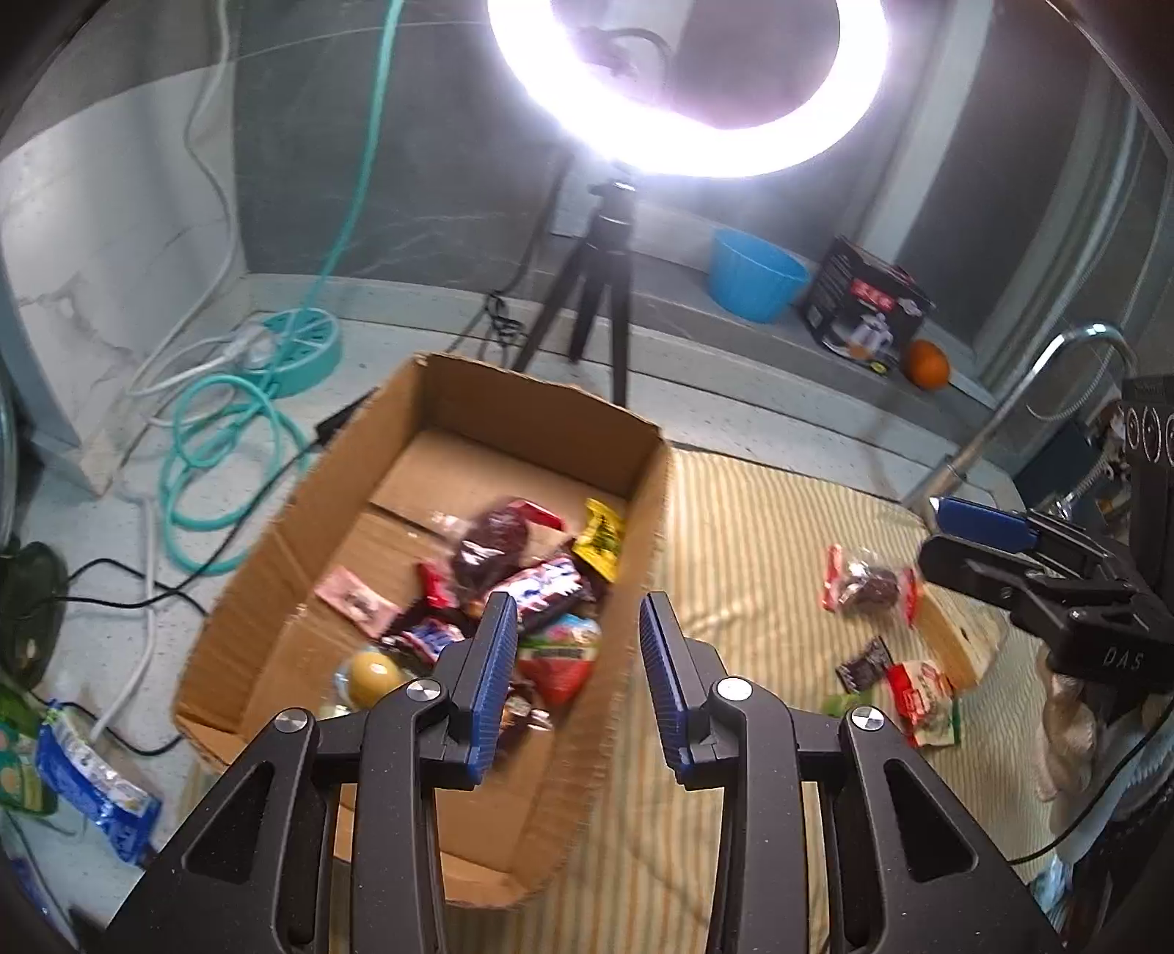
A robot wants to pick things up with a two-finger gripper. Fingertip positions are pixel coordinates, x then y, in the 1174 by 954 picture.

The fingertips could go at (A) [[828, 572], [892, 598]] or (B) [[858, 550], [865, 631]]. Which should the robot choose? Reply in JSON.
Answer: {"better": "B", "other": "blocked"}

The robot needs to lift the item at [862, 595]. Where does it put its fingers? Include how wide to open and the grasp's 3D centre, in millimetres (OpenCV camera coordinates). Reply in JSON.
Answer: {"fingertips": [[856, 553], [871, 630]], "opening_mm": 70, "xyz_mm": [220, 78, 292]}

